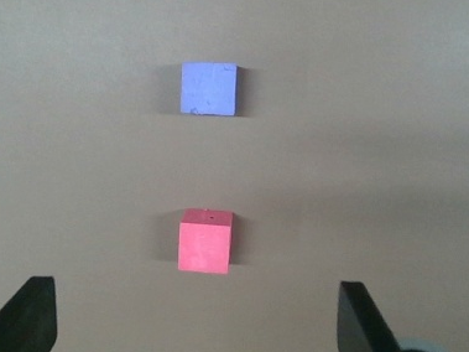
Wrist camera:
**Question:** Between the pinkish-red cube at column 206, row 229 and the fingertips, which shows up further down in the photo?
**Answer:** the fingertips

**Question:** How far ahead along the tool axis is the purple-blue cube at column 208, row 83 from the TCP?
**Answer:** about 391 mm

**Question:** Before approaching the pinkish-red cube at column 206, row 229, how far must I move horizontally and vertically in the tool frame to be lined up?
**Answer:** 16 mm left / 94 mm down

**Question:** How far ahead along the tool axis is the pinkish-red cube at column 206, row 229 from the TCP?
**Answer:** about 394 mm

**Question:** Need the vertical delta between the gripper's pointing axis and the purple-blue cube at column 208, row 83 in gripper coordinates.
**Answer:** 77 mm up

